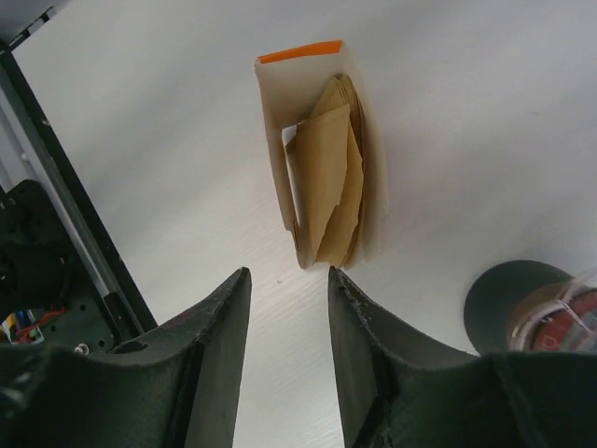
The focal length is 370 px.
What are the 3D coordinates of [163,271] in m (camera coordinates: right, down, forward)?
(-0.130, 0.042, 0.351)

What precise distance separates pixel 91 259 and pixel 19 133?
16.3 centimetres

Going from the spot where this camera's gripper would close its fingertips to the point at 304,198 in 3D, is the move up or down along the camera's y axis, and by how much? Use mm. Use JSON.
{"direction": "up", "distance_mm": 43}

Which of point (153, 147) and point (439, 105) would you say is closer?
point (439, 105)

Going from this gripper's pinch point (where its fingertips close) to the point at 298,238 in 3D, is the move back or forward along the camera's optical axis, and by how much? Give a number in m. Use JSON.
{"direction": "forward", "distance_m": 0.132}

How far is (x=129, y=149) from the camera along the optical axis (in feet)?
1.190

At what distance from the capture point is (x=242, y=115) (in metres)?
0.340

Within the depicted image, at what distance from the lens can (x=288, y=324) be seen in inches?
12.79

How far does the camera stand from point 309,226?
0.904 feet

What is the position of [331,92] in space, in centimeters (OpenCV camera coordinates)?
(2.1, -8.4, 22.8)

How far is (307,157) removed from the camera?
0.875ft

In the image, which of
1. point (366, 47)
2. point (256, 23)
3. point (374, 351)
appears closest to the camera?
point (374, 351)

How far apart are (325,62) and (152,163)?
22.4 centimetres

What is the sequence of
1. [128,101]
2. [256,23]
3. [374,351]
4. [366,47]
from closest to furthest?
[374,351]
[366,47]
[256,23]
[128,101]

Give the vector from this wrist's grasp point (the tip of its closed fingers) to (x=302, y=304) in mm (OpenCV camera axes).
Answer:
(7, 48, 174)

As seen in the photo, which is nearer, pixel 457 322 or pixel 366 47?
pixel 457 322

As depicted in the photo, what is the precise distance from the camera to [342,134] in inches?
8.21

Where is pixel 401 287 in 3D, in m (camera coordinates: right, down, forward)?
(0.087, 0.050, 0.307)

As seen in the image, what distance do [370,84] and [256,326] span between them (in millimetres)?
237

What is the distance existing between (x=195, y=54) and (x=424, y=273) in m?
0.294

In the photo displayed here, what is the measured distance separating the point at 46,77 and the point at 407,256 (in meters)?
0.412

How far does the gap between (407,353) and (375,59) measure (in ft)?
1.002

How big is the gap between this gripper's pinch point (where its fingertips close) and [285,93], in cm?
13.7

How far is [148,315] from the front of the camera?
0.352 metres

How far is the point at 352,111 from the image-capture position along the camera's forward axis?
0.215 m

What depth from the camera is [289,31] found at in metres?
0.334

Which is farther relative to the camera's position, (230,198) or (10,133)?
(10,133)
